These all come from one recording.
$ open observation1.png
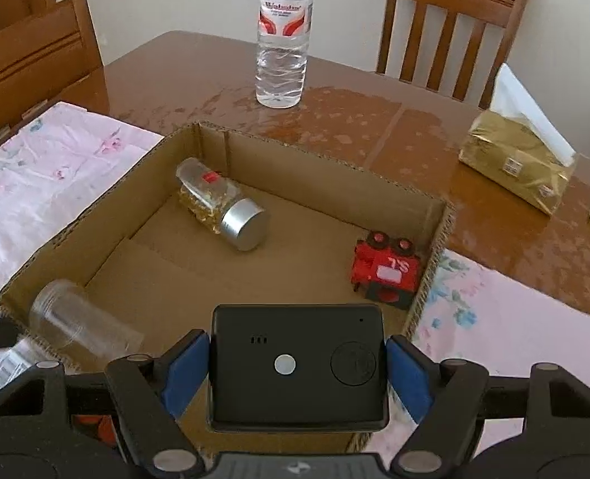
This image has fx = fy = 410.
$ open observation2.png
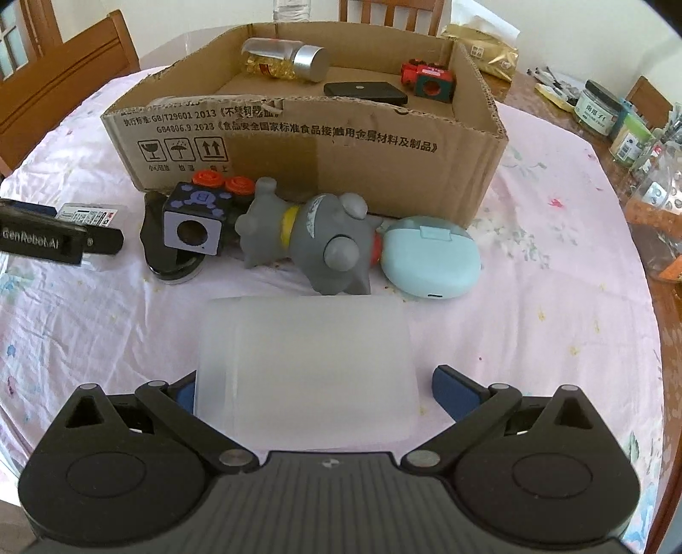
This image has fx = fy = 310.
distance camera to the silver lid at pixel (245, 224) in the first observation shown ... 0.318 m
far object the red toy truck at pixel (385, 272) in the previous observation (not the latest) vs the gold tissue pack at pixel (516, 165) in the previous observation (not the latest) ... the gold tissue pack
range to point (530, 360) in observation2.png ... 0.153 m
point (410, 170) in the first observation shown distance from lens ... 0.453 m
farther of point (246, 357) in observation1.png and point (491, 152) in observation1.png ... point (491, 152) in observation1.png
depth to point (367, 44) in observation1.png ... 1.193 m
